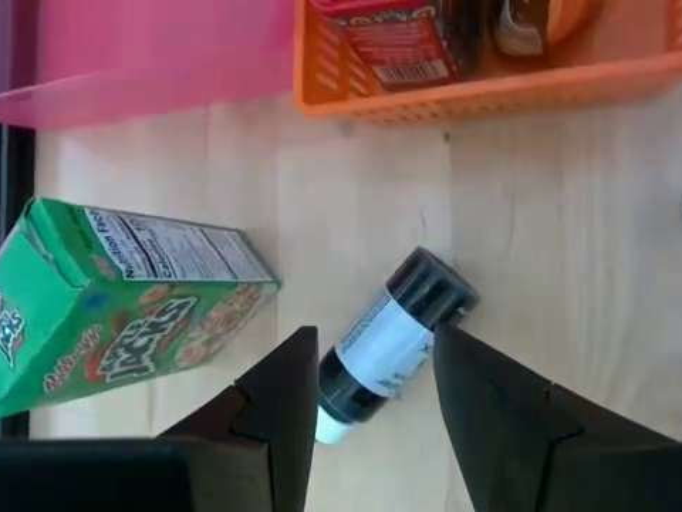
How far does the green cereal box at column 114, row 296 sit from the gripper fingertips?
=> 9.8 cm.
